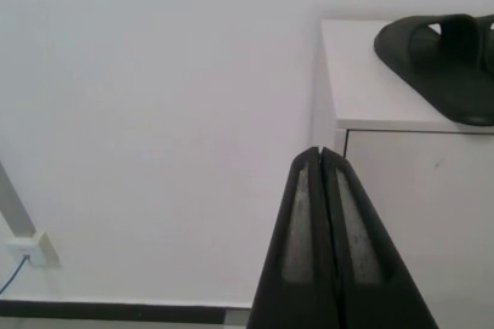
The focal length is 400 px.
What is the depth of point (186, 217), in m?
0.648
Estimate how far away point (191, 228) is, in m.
0.662
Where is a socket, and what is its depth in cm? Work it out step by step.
Location: (34, 247)
Edges: (14, 258), (53, 247)
Size in the image = sqrt((53 - 14)**2 + (258 - 247)**2) = 41 px
Real size ~ 6.9 cm
Depth = focal length * real size / size in the image = 400 * 6.9 / 41 = 67.3 cm
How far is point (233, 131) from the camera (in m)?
0.548
